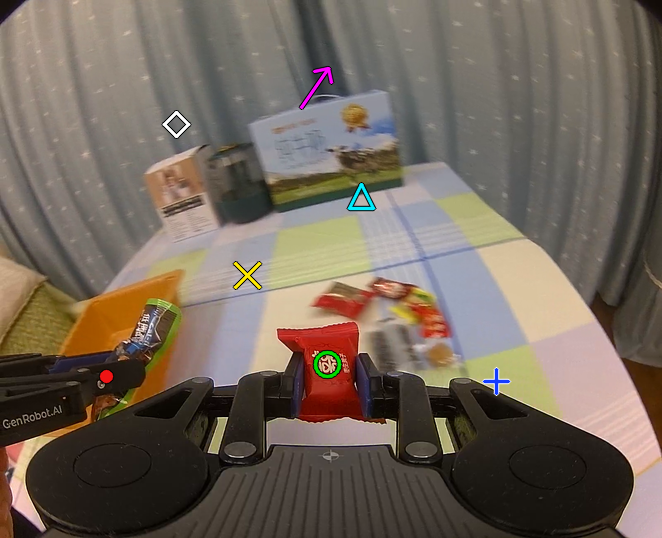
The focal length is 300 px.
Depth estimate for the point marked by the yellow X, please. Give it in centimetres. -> About 48.0 cm from the camera.
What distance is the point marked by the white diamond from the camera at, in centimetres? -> About 71.5 cm from the camera.
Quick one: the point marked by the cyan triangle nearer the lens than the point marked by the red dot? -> no
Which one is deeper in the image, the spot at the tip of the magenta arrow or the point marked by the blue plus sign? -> The spot at the tip of the magenta arrow is farther.
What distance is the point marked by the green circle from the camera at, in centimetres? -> Maybe 13.6 cm.
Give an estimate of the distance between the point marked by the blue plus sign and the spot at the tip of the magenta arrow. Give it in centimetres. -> ~79.9 cm
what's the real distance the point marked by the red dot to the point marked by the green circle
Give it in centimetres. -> My estimate is 13.3 cm.
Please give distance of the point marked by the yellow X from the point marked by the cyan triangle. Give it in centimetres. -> Just about 29.5 cm.
